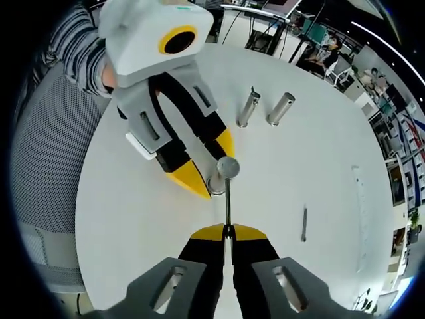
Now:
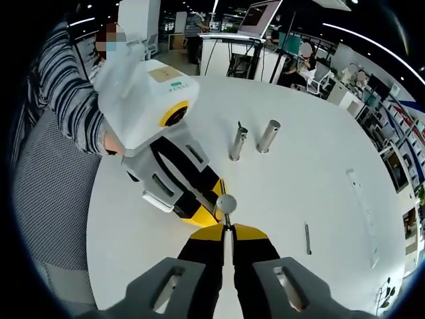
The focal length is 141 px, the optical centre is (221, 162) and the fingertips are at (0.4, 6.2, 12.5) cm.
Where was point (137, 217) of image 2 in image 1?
[130, 174]
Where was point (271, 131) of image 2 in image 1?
[284, 103]
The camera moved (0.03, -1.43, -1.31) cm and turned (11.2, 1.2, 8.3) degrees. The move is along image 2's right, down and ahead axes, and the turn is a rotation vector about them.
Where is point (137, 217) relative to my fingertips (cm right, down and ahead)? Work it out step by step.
Match in image 1: (130, 174)
Lens distortion: too large to triangulate
Depth ≈ 15.8 cm
Right of the camera ≈ -11.5 cm
Down from the camera ≈ 7.6 cm
From the fingertips = (right, down, depth) − fingertips = (-11.5, 7.6, 15.8) − (0.4, 6.2, 12.5) = (-11.9, 1.4, 3.3) cm
Between the fingers? no
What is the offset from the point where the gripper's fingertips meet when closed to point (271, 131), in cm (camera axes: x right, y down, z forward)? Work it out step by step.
Match in image 1: (284, 103)
Lens distortion: too large to triangulate
Depth ≈ 21.5 cm
Right of the camera ≈ 8.1 cm
Down from the camera ≈ -5.1 cm
From the fingertips = (right, down, depth) − fingertips = (8.1, -5.1, 21.5) − (0.4, 6.2, 12.5) = (7.7, -11.3, 9.0) cm
Between the fingers? no
